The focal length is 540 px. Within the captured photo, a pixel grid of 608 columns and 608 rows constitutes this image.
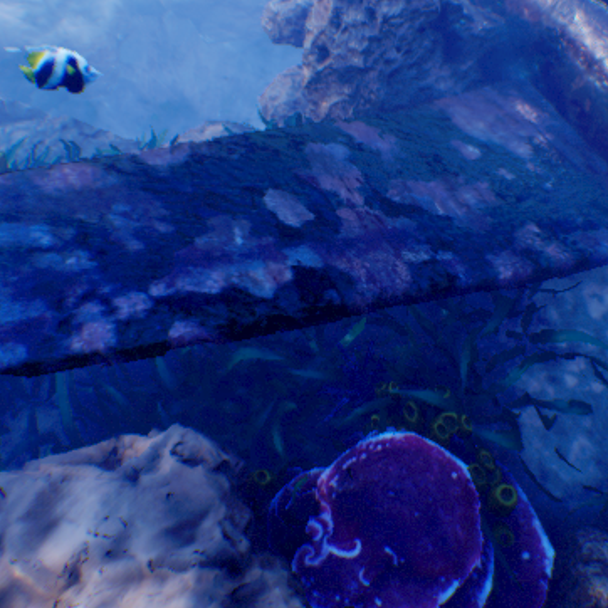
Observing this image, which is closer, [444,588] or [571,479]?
[444,588]

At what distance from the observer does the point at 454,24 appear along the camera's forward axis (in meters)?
5.94

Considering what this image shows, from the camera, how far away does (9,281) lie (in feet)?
10.2

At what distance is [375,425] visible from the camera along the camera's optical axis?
14.0 ft

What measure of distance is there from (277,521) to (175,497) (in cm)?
81

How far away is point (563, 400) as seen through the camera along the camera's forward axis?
436 cm

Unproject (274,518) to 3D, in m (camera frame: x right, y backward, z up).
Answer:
(-0.17, -3.97, -1.45)

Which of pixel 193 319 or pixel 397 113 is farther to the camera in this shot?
pixel 397 113

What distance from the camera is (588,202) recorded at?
502 centimetres

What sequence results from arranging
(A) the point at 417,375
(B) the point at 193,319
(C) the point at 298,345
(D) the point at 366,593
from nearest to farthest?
(B) the point at 193,319 < (D) the point at 366,593 < (A) the point at 417,375 < (C) the point at 298,345

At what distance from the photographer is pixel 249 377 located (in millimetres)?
5380

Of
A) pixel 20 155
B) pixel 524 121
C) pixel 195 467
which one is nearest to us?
pixel 195 467

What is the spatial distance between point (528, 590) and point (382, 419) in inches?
57.4

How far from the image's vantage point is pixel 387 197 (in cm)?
453

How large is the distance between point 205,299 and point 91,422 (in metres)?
2.75

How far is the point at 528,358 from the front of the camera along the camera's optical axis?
432cm

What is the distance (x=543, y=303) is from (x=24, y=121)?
832 centimetres

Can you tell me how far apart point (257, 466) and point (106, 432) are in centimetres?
148

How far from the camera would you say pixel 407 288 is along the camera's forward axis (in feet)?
12.4

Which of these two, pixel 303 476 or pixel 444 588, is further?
pixel 303 476

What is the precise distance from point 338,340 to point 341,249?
1.30m

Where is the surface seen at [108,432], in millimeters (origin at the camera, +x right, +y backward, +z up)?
(-1672, -5170, -1089)

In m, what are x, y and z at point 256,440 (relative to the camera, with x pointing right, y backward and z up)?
(-0.38, -5.05, -1.18)
